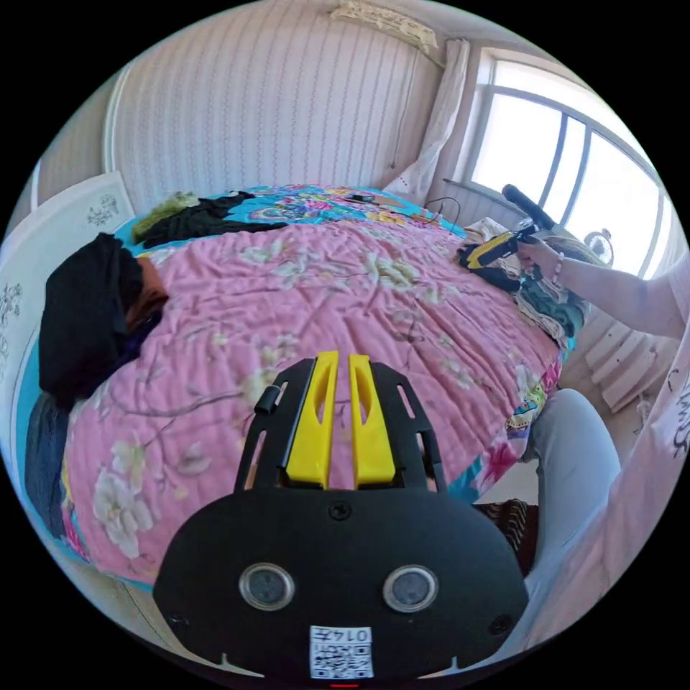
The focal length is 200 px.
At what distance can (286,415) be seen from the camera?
79mm

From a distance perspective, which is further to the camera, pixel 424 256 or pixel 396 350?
pixel 424 256

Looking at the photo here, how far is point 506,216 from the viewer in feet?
3.87

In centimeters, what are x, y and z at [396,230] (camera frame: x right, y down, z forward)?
(21.3, -53.8, 79.1)

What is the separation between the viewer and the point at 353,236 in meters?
0.63

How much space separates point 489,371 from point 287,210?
3.380ft

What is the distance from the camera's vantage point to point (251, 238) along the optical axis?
1.809 feet

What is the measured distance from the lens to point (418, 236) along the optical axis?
2.551 ft

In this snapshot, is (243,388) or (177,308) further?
(177,308)

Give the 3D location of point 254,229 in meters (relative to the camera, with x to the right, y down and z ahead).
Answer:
(-0.337, -0.439, 0.605)

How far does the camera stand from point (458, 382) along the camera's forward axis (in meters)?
0.32

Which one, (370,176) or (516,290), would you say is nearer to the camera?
(516,290)

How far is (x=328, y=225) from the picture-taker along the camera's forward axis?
2.305 ft

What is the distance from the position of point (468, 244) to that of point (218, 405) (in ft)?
3.11

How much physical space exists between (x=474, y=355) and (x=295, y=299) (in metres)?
0.38

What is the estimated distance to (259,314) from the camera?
0.34m

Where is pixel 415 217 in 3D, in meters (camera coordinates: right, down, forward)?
(0.421, -0.841, 1.064)

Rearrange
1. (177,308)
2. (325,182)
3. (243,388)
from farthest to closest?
(325,182) > (177,308) > (243,388)

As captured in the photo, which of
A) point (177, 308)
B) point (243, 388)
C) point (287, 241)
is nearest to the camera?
point (243, 388)

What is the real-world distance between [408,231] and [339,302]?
68.7 centimetres

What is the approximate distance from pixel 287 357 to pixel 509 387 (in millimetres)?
421

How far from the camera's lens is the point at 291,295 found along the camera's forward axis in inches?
15.58
